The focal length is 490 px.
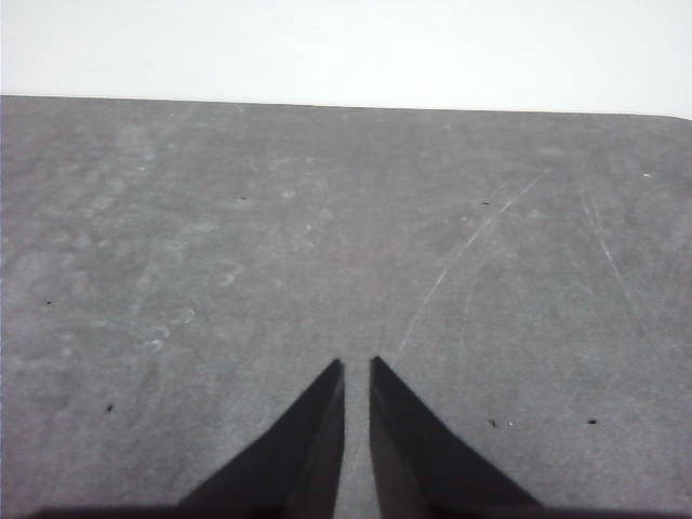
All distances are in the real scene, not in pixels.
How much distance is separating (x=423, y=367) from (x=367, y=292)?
0.07 m

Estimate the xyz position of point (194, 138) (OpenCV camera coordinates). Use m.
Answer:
(-0.186, -0.138, 0.566)

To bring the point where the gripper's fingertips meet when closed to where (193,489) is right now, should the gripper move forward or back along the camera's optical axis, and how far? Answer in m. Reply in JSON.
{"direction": "forward", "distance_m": 0.094}

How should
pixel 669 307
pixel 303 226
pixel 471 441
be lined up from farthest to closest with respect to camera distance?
pixel 303 226 → pixel 669 307 → pixel 471 441

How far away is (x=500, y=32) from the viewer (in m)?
0.64

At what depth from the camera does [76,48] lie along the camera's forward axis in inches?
25.24

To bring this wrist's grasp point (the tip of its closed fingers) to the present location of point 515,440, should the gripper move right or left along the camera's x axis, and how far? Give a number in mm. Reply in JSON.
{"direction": "right", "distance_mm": 80}

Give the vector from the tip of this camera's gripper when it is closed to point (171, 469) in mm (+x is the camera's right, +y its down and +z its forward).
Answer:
(-85, 68, 101)

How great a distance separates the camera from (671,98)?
0.69 m

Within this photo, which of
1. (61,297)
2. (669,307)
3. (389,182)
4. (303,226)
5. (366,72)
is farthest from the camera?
(366,72)

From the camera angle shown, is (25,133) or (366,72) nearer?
(25,133)

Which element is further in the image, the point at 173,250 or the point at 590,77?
the point at 590,77

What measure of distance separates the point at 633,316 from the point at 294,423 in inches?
12.44

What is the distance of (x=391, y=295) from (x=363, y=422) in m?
0.11

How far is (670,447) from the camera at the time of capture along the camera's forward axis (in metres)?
0.25

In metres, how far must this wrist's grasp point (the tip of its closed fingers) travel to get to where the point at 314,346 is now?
0.18

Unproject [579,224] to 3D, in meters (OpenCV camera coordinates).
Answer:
(0.200, -0.030, 0.438)

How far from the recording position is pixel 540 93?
0.69m

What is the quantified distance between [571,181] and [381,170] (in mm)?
200

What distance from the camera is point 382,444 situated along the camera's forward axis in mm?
100

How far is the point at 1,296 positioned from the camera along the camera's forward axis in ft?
1.05

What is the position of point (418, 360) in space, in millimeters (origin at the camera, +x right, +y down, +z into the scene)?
(38, 61, 290)

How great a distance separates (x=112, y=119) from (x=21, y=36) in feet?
0.59

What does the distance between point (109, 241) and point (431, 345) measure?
25.8cm

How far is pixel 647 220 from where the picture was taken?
450 mm

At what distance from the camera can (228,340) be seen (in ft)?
0.97

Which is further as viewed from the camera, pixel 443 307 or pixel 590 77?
pixel 590 77
